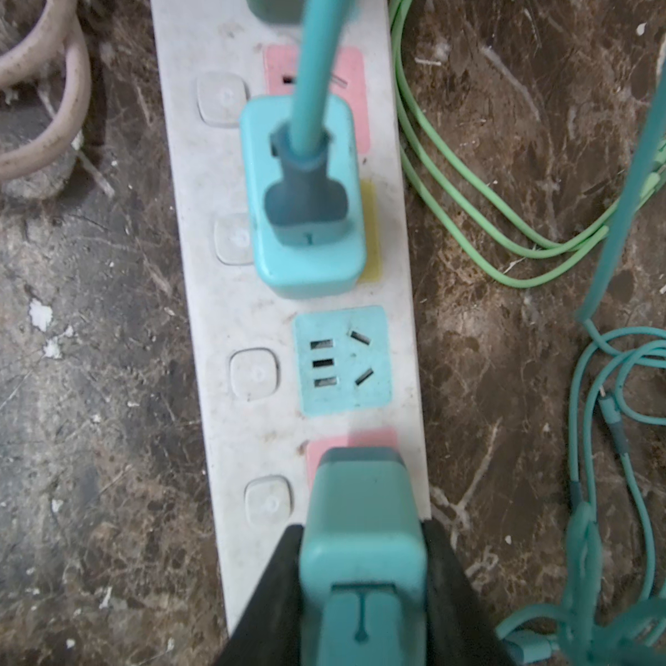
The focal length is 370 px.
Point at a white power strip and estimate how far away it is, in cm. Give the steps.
Position in the image: (214, 43)
Opposite edges: (189, 315), (411, 288)
Apparent span = √((411 − 189)² + (315 − 288)²) = 224 px
Real span ≈ 7.6 cm
Depth = focal length × real span ÷ apparent span = 370 × 7.6 ÷ 224 = 12.6 cm
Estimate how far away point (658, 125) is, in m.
0.188
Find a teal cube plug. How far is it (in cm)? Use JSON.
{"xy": [310, 257], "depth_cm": 8.3}
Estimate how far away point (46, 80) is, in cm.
13.5
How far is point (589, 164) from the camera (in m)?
0.186
